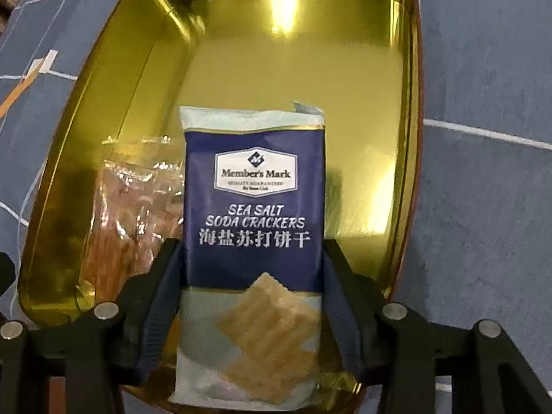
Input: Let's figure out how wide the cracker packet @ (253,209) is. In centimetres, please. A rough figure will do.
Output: 5cm
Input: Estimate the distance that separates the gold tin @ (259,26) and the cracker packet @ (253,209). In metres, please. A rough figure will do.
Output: 0.14m
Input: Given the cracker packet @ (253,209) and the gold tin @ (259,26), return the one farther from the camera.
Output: the gold tin
